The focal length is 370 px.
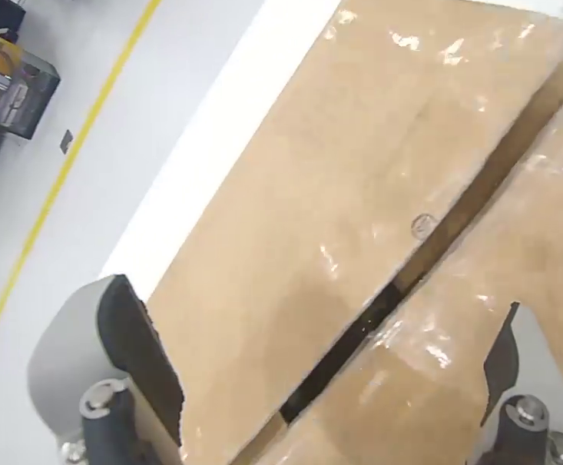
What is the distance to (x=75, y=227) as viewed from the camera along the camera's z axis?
6.589 feet

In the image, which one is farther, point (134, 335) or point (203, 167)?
point (203, 167)

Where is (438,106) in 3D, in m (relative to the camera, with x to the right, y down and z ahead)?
(0.065, -0.052, 0.153)

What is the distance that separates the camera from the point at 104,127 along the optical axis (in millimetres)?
2056

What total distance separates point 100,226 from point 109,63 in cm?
95.1

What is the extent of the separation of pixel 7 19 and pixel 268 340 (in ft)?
14.339

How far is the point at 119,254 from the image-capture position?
22.54 inches

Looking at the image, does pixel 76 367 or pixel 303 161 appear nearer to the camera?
pixel 76 367

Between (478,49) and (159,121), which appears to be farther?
(159,121)

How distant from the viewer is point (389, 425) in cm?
12.2

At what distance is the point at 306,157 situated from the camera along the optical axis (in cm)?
18.7

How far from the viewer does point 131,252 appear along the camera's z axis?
1.819ft

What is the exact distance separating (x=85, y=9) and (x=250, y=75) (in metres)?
2.733

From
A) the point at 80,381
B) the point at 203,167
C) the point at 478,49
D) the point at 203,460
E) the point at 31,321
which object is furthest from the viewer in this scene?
the point at 31,321

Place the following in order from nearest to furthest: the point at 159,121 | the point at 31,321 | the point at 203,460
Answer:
the point at 203,460
the point at 159,121
the point at 31,321

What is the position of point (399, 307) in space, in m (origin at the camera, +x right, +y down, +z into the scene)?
(0.048, 0.031, 0.145)

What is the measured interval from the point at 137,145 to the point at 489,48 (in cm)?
186.5

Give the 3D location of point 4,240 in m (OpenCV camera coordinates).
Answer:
(-1.833, 0.052, 2.568)

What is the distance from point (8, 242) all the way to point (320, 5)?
2776mm

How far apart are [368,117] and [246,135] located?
1.017 feet

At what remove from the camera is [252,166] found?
0.210 meters

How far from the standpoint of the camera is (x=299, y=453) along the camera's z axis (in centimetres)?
13.7

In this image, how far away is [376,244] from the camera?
148 mm
